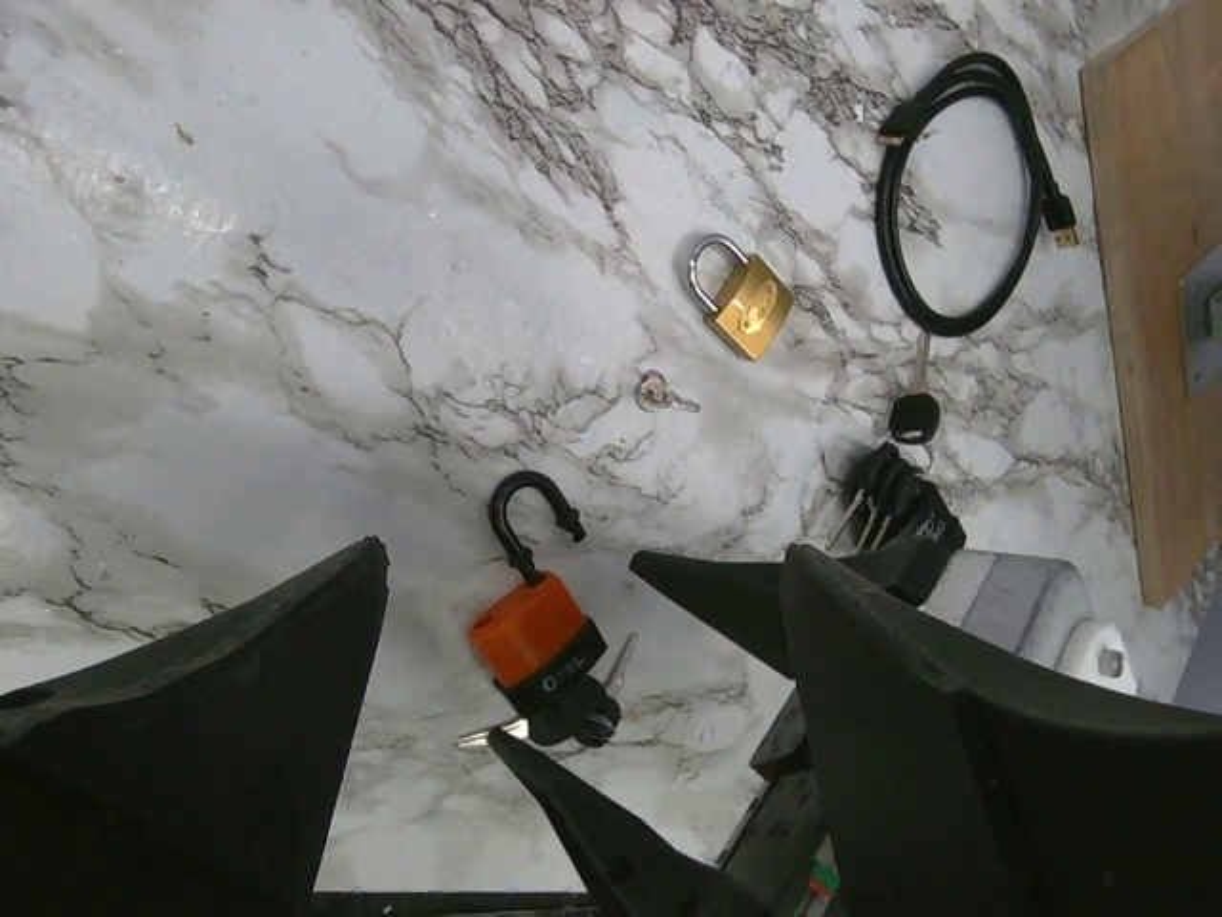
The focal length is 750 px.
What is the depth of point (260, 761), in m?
0.098
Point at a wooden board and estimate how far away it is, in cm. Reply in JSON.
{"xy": [1152, 94], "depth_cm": 46.3}
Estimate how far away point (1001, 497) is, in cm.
48.4
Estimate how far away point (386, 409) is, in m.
0.266
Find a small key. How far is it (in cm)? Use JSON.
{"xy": [913, 421], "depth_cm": 39.8}
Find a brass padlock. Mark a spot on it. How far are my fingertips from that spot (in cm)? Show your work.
Where the fingertips would meet: at (584, 562), depth ~ 14.9 cm
Brass padlock: at (749, 310), depth ~ 32.8 cm
Ahead = object depth - fingertip depth = 32.8 - 14.9 = 17.9 cm
Right of the fingertips ~ 6.5 cm
Down from the fingertips ~ -8.8 cm
Distance = sqrt(ahead**2 + right**2 + down**2) = sqrt(17.9**2 + 6.5**2 + (-8.8)**2) = 21.0 cm
